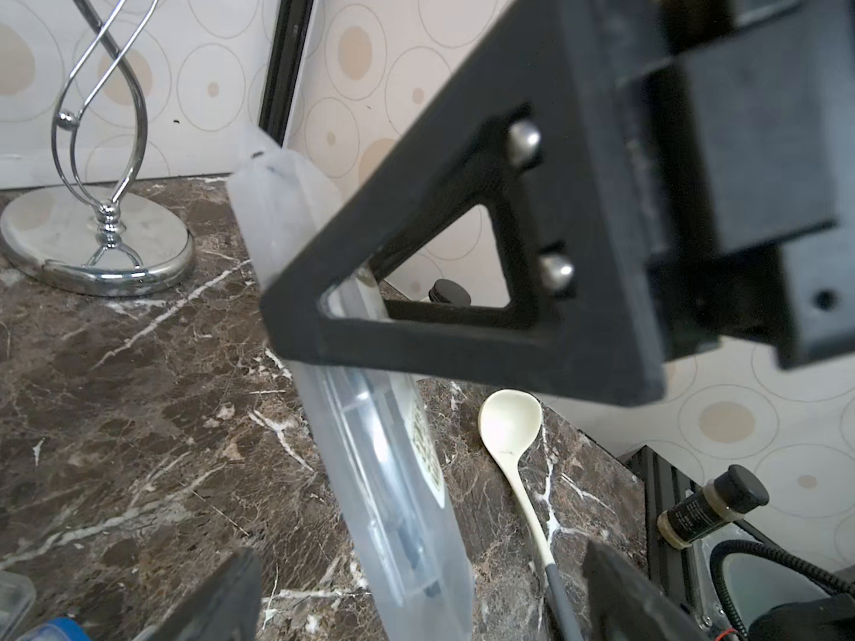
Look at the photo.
Wrist image vertical direction from the gripper's centerline for the case at x=381, y=470: up
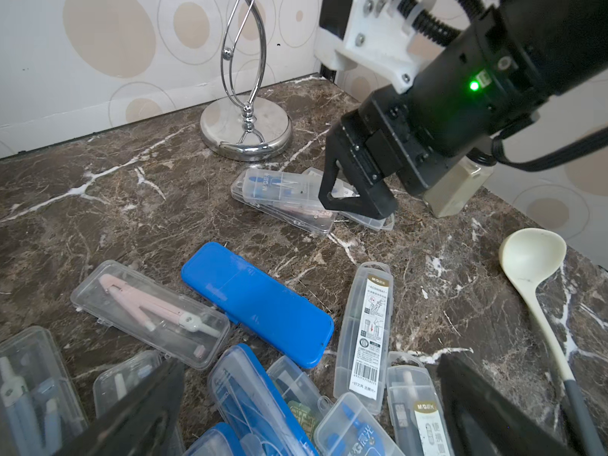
Wrist image vertical direction from the gripper's centerline for the grey handle at x=582, y=417: down
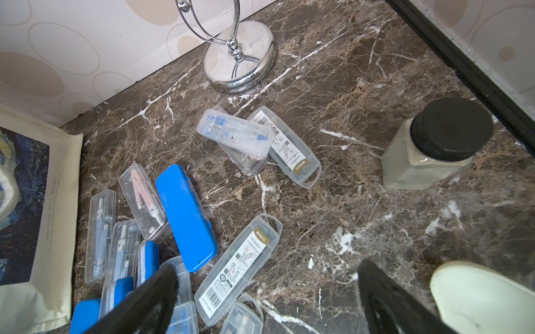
Wrist image vertical direction from the gripper's centerline for the jar at x=434, y=144: up
